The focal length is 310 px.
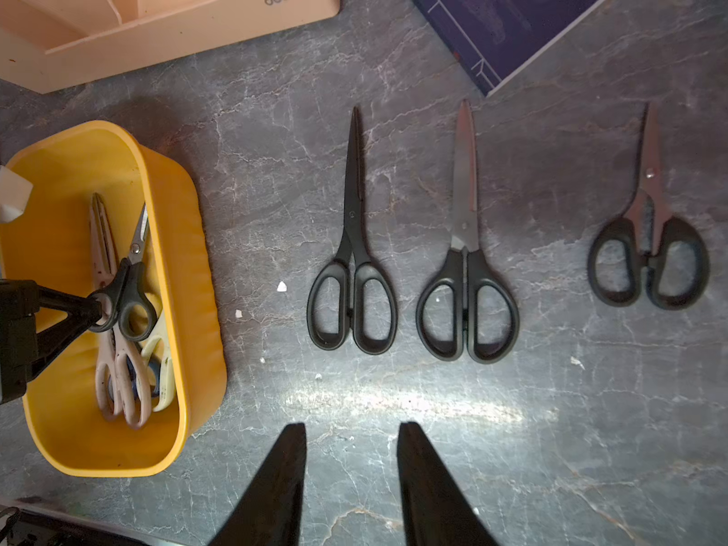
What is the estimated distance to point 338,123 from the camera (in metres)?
0.239

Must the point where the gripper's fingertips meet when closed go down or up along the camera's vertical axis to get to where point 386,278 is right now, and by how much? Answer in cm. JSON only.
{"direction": "up", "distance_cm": 4.6}

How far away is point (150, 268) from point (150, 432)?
13.7cm

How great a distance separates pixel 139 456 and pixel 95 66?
31.7cm

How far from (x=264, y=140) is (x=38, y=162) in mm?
184

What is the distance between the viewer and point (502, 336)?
223 millimetres

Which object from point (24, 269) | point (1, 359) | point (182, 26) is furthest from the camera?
point (24, 269)

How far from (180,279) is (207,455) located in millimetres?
166

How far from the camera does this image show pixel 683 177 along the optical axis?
19.7 cm

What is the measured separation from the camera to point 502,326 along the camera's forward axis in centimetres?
22.3

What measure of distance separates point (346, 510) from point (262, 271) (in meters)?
0.198

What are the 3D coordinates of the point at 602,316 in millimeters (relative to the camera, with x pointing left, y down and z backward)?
(-155, 26, -210)

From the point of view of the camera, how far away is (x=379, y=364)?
242mm

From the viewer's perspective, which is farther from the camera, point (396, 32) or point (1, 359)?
point (396, 32)

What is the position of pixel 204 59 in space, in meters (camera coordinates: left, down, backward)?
(0.141, -0.176, -0.260)

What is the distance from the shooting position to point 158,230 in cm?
20.5

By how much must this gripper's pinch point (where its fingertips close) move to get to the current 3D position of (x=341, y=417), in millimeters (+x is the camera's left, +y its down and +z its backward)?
(14, 60, -155)

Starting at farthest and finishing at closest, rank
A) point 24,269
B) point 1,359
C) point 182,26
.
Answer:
point 24,269 → point 182,26 → point 1,359

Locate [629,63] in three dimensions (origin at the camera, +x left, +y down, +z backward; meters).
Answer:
(-0.165, -0.121, -0.199)

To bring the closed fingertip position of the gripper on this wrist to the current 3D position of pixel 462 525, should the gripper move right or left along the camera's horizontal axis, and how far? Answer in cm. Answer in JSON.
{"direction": "right", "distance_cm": 2.3}

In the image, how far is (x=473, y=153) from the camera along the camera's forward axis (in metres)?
0.216

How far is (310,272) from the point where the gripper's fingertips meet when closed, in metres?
0.167

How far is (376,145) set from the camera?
0.234m

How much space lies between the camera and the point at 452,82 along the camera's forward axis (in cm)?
22.0

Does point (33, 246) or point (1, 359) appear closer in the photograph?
point (1, 359)

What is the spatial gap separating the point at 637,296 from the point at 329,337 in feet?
0.675

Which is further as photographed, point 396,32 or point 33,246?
point 33,246
